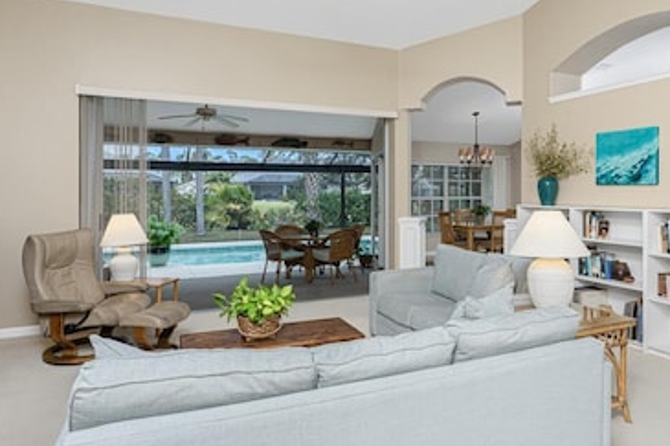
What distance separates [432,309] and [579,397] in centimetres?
176

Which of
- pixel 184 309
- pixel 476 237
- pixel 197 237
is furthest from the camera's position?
pixel 197 237

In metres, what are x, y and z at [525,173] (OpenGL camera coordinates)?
(2.18, 0.57, -5.81)

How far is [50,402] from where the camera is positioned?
3.63 metres

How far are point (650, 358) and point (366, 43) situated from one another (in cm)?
471

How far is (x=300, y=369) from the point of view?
1.81m

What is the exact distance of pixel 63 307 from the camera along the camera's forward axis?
13.9 feet

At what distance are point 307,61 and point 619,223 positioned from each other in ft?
12.9

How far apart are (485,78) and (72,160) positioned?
460cm

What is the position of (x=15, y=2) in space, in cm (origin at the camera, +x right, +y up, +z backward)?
(-299, 209, -504)

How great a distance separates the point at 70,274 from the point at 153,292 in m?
1.51

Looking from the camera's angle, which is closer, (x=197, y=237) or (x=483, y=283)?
(x=483, y=283)

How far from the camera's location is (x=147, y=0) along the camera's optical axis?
5325 mm

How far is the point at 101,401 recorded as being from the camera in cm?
157

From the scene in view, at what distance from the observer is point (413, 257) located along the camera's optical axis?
22.6 feet

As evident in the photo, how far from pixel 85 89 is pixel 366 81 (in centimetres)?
322

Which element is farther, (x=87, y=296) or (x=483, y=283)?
(x=87, y=296)

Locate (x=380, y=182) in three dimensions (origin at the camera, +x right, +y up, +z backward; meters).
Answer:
(0.66, 0.58, -7.33)

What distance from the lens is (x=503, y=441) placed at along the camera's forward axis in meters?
2.00

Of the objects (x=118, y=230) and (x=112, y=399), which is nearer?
(x=112, y=399)

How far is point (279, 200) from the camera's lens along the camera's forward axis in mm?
10311

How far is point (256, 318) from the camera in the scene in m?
3.28

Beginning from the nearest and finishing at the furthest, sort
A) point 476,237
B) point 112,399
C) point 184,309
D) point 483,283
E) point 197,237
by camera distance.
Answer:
point 112,399 < point 483,283 < point 184,309 < point 476,237 < point 197,237
